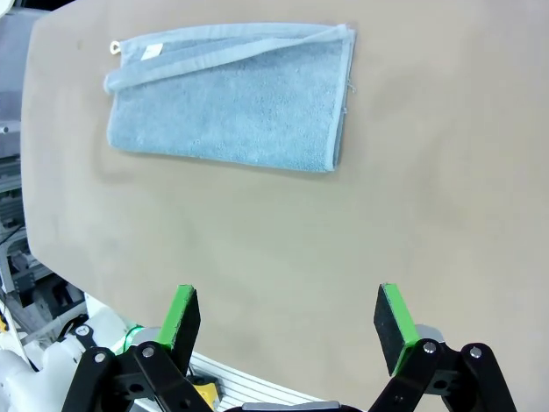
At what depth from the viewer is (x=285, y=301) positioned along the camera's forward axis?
1.302 ft

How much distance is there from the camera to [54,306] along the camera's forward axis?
163.4 centimetres

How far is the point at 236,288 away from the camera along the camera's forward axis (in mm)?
421

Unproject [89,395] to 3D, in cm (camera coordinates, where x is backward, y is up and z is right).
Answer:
(-6.8, -5.4, -5.3)

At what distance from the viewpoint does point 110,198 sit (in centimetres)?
48.0

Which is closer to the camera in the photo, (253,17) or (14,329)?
(253,17)

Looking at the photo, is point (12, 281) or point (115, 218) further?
point (12, 281)

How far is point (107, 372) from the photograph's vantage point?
0.260 ft

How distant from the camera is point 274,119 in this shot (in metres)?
0.35

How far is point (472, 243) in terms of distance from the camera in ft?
0.97

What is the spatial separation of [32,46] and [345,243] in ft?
2.58

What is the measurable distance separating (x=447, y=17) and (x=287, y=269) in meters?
0.35

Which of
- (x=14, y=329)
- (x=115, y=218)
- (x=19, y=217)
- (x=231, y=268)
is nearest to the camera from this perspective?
(x=231, y=268)

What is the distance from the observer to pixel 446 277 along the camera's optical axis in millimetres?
314

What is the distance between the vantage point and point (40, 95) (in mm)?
520

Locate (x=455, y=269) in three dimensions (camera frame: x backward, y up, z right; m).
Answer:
(-0.309, -0.070, 0.201)

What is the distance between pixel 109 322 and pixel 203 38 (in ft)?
2.35

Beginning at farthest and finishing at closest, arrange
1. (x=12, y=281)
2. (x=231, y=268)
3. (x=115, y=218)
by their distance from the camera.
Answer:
(x=12, y=281) > (x=115, y=218) > (x=231, y=268)

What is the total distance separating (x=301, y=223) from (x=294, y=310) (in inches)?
4.66

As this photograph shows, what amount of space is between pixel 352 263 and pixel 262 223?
0.383ft

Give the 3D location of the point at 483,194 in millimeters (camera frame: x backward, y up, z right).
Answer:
(-284, 14, 219)

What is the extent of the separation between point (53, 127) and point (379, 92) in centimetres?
59.3

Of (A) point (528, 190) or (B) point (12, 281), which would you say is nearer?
(A) point (528, 190)
